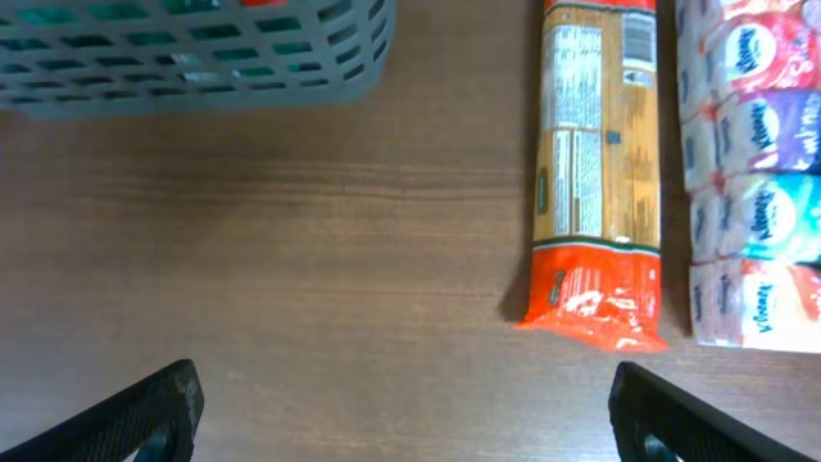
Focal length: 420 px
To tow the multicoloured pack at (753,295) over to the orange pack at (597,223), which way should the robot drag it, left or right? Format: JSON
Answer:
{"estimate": "left"}
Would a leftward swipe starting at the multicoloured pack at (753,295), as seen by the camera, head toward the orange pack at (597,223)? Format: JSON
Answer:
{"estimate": "yes"}
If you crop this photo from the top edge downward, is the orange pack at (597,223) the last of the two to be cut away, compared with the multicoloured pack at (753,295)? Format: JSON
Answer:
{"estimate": "no"}
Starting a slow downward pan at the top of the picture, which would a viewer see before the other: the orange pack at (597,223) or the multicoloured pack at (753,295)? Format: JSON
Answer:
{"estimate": "the orange pack"}
